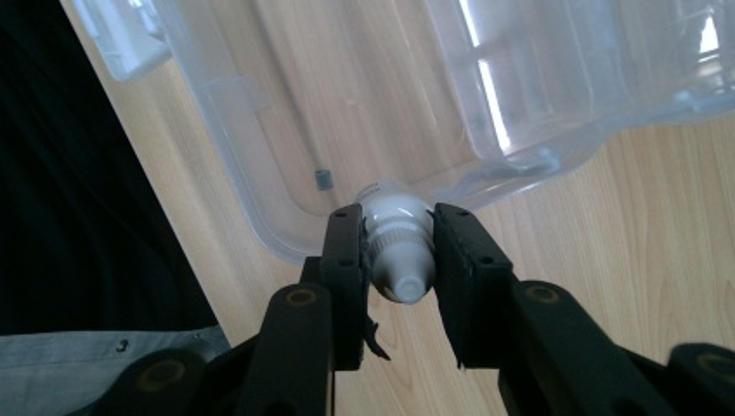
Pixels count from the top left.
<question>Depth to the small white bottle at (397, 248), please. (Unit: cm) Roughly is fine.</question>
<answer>9 centimeters or so.</answer>
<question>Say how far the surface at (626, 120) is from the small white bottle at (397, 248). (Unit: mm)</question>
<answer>roughly 292 millimeters</answer>
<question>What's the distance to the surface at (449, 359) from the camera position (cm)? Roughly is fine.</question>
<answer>31 centimeters from the camera.</answer>
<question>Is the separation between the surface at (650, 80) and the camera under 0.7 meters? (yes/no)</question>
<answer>yes</answer>
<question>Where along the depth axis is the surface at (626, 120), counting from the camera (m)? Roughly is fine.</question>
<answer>I'd estimate 0.29 meters.</answer>
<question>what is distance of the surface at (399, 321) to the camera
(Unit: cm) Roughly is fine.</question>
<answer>I'd say 30 centimeters.</answer>
